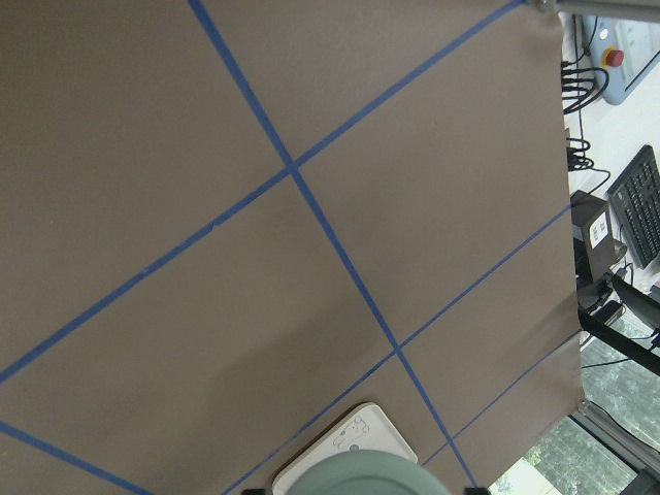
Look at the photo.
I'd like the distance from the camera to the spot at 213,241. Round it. 50 centimetres
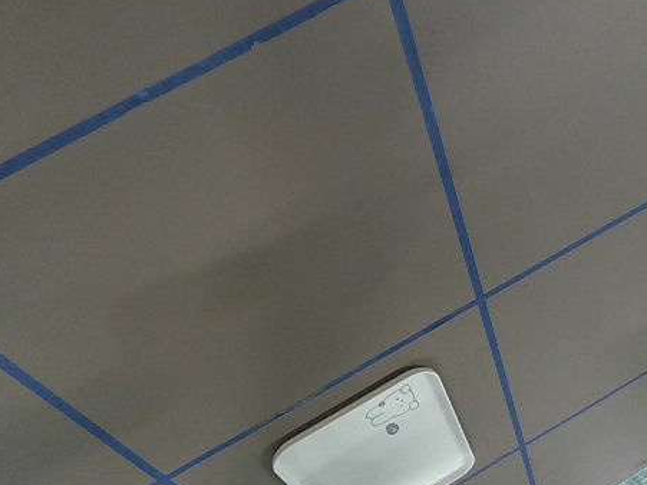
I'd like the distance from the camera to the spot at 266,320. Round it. 63 centimetres
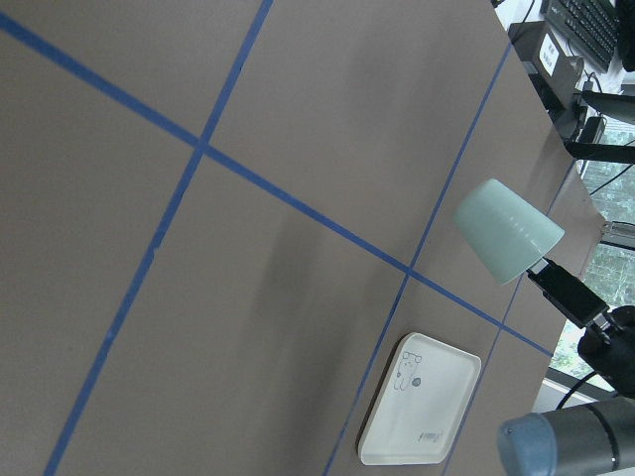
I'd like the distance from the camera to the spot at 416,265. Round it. 71 centimetres
